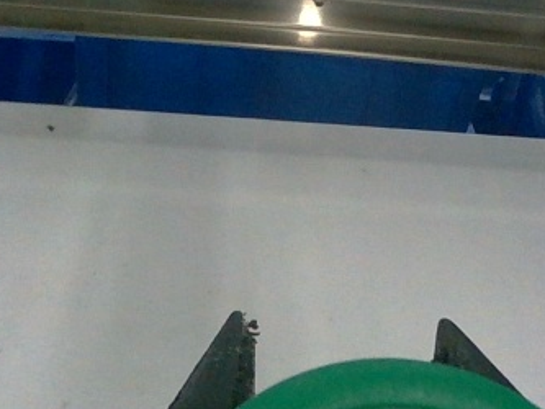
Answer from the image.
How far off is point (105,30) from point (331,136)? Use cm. 16.2 centimeters.
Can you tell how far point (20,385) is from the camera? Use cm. 29.8 centimeters.
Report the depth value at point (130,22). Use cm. 36.4 centimeters.
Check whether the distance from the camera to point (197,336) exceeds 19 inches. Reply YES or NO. NO.
